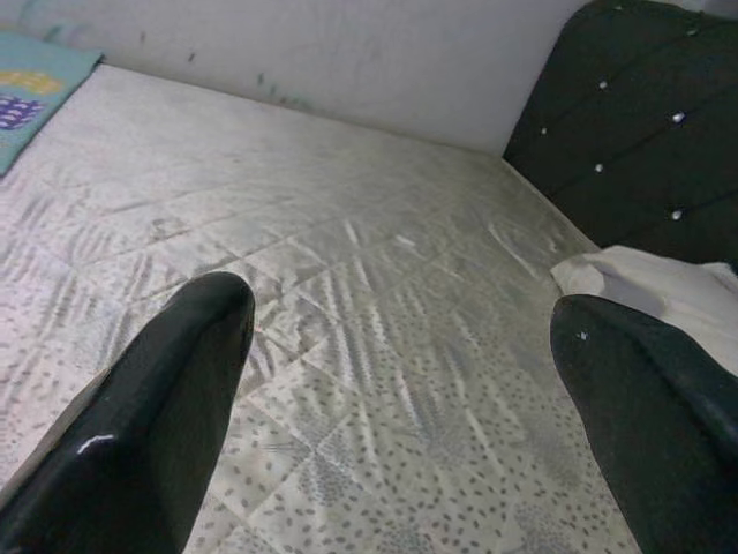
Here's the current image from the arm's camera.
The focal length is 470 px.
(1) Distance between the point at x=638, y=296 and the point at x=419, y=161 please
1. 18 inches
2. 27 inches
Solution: 2
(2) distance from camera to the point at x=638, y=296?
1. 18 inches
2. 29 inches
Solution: 2
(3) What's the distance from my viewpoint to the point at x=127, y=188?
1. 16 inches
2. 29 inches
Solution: 2
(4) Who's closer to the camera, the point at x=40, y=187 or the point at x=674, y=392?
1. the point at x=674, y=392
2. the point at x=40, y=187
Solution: 1
